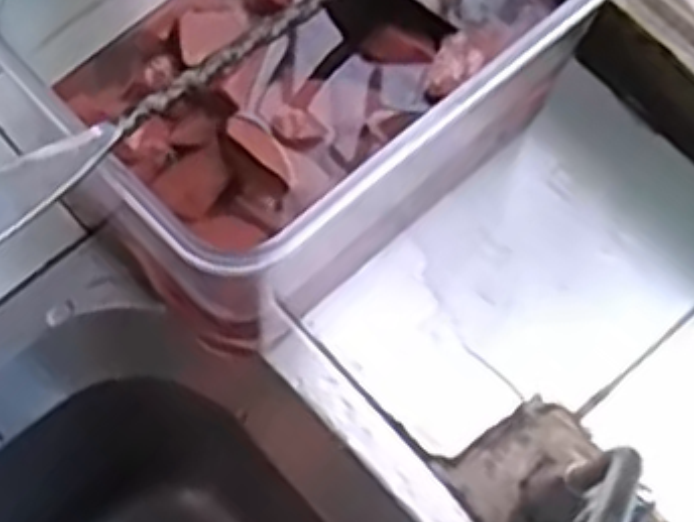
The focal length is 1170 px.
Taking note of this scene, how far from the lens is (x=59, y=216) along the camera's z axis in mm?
520

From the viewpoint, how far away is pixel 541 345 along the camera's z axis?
0.522 metres

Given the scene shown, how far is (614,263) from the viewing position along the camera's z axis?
538mm

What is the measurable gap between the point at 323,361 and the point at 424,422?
5.0 centimetres

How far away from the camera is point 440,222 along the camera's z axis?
1.752ft

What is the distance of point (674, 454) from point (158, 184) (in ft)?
0.806

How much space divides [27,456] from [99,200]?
208 millimetres

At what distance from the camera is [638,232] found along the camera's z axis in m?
0.544

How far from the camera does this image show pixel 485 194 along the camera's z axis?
0.541 m

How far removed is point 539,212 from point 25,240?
233mm

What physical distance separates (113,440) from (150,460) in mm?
24

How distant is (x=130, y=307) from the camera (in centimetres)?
50.7

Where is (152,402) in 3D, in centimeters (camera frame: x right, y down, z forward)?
(-11.3, 8.2, 66.9)

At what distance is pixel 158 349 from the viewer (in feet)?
1.672

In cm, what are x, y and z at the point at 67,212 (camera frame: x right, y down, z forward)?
(-12.6, -2.2, 52.0)

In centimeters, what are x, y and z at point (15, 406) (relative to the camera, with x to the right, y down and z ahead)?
(-14.6, 6.4, 50.3)

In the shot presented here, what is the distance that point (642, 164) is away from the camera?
555 millimetres
